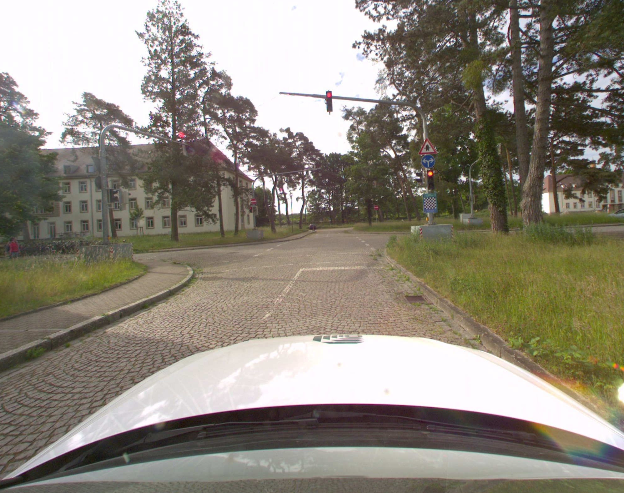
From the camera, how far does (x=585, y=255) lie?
660cm

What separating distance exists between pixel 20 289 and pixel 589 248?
13348 millimetres

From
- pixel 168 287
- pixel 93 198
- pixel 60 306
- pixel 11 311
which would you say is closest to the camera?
pixel 11 311

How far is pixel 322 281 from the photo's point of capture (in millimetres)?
7930

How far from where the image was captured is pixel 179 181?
27061 mm

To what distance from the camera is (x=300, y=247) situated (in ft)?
64.5

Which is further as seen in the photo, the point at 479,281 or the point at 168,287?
the point at 168,287

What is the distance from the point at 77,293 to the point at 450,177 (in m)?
42.3

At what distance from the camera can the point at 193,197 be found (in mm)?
26068

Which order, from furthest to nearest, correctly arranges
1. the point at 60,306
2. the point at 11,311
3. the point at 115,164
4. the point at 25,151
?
1. the point at 115,164
2. the point at 25,151
3. the point at 60,306
4. the point at 11,311

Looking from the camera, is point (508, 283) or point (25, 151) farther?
point (25, 151)

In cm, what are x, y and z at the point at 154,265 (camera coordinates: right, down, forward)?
(-717, 81, 1462)

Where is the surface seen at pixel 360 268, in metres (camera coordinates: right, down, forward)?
(1.60, 0.69, 9.70)

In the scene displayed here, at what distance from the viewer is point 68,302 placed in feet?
23.0

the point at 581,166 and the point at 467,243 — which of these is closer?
the point at 467,243

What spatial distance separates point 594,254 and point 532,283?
3.47 metres

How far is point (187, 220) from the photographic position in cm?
5540

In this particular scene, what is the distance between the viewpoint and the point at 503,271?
17.7 ft

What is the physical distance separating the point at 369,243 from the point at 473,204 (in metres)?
16.6

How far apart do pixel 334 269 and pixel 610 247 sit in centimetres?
720

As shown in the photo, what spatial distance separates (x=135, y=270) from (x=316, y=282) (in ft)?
25.1

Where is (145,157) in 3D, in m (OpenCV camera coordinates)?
(-14.64, -7.85, 27.45)

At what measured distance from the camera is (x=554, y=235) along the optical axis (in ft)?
30.5
